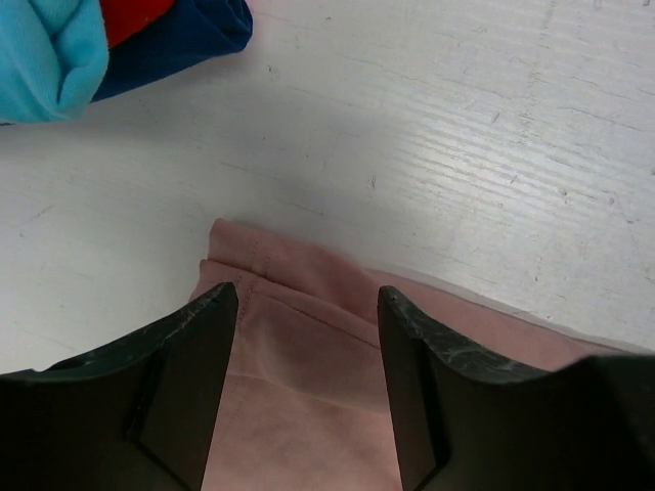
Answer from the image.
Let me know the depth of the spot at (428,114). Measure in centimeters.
16.6 cm
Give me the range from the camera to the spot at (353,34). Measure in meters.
0.164 m
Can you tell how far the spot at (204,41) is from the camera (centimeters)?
13.0 cm
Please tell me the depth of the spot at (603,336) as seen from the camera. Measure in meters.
0.174 m
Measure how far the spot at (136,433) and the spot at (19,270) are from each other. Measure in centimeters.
18.7 cm
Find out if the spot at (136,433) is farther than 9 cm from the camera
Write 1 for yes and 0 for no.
0
